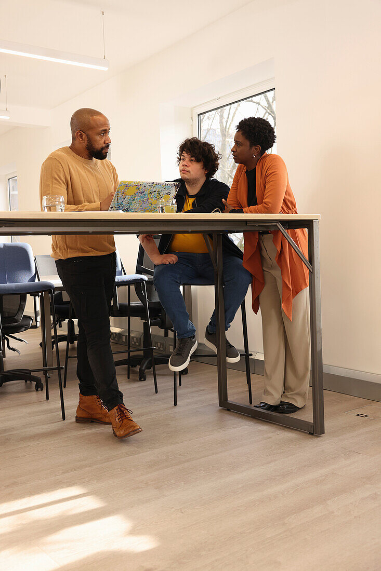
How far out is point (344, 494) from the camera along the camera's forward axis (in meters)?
1.81

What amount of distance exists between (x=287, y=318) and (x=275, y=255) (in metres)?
0.33

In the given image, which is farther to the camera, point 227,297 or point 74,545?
point 227,297

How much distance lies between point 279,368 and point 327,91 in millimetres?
1746

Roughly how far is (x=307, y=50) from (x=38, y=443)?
9.25ft

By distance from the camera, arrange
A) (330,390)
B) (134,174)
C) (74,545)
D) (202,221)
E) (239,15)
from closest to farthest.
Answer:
(74,545) < (202,221) < (330,390) < (239,15) < (134,174)

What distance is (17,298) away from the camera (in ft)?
11.2

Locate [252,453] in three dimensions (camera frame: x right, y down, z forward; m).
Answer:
(0.26, 0.71, 2.21)

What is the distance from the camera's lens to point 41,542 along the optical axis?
5.18 feet

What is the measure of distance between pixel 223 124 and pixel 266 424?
2.88m

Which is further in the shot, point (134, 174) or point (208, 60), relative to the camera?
point (134, 174)

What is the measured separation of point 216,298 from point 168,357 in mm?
1250

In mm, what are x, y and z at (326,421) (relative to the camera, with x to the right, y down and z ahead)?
(675, 677, 2607)

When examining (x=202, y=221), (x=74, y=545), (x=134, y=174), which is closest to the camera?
(x=74, y=545)

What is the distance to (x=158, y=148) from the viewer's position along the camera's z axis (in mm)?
4879

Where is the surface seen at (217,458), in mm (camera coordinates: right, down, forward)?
(110, 716, 2180)

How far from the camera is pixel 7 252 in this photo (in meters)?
3.94

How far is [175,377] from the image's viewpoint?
2.89 metres

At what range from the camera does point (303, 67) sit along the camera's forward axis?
11.1 feet

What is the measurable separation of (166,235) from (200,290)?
155 cm

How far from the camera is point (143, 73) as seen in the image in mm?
5020

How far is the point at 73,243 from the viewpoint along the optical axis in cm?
239
